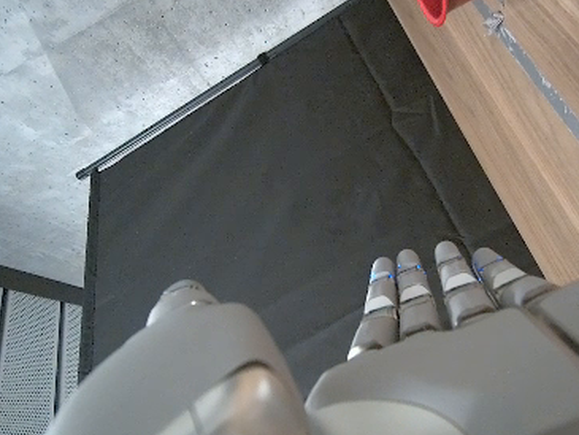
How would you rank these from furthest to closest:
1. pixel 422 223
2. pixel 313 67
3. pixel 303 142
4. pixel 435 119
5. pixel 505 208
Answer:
pixel 313 67 → pixel 303 142 → pixel 435 119 → pixel 422 223 → pixel 505 208

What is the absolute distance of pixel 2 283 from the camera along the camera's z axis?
1533mm

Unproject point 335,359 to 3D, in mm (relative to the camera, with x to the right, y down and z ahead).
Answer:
(75, 210, 552)

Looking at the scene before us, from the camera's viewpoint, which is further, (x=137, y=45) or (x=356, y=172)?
(x=137, y=45)

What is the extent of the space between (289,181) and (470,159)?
365mm

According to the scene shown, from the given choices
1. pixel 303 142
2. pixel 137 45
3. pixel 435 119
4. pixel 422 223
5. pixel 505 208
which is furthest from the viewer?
pixel 137 45

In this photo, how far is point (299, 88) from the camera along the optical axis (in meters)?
0.878

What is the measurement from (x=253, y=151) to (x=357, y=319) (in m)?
0.455

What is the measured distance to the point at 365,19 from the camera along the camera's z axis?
2.852 feet

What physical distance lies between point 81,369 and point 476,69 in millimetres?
892

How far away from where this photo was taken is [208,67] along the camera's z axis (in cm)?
104.6

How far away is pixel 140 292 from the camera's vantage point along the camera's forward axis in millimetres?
833

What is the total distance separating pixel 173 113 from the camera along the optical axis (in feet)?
3.565

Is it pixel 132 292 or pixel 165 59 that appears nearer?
pixel 132 292

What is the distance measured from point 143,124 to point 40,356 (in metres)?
0.938

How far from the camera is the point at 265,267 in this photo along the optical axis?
698 mm

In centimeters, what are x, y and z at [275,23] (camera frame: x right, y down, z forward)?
(-2.5, -46.0, 97.7)

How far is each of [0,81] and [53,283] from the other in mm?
888

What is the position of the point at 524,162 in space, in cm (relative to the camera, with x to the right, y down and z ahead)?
(28.6, -6.3, 38.6)

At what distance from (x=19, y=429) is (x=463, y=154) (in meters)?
1.590

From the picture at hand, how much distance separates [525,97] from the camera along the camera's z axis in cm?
33.2

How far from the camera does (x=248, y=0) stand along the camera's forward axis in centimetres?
94.0
